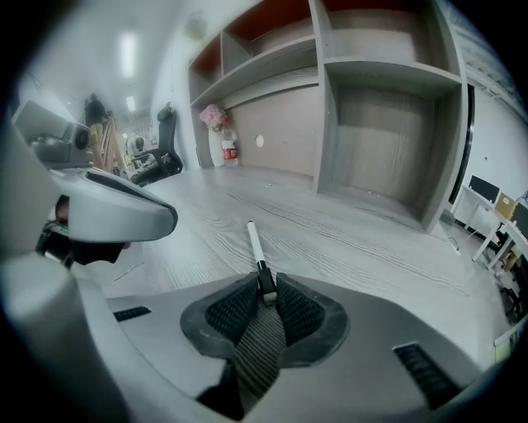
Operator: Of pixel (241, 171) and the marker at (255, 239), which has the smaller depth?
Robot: The marker at (255, 239).
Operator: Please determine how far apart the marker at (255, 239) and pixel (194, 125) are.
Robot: 68.4cm.
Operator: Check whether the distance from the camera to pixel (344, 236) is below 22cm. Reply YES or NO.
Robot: YES.
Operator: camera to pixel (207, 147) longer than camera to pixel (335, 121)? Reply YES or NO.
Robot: YES.
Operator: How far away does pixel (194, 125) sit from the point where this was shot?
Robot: 50.1cm.
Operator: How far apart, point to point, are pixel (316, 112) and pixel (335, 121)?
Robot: 8.2cm.
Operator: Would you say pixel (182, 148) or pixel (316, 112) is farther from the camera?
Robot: Pixel (182, 148).
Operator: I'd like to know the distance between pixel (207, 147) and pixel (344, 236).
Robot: 71.2cm.
